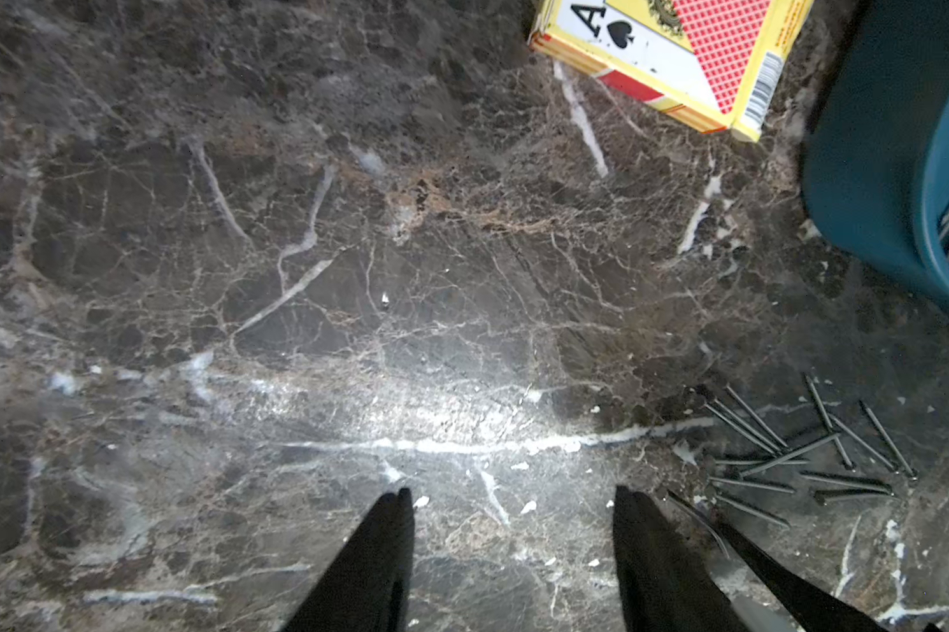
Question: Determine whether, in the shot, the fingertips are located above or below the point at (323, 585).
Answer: above

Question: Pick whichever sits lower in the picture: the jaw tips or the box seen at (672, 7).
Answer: the jaw tips

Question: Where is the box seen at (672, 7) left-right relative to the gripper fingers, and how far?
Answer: right 2.4 inches

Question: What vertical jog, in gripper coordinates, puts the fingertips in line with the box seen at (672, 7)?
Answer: up 3.8 inches

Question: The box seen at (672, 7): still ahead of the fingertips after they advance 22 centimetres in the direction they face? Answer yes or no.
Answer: no

